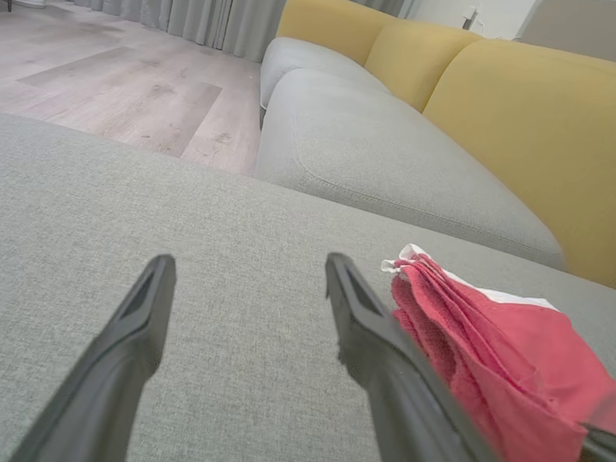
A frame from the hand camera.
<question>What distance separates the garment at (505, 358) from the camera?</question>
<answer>8.1 inches</answer>
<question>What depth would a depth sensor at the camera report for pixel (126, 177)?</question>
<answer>13.1 inches</answer>
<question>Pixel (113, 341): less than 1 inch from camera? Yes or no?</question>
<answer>no</answer>
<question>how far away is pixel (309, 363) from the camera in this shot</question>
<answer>9.0 inches</answer>
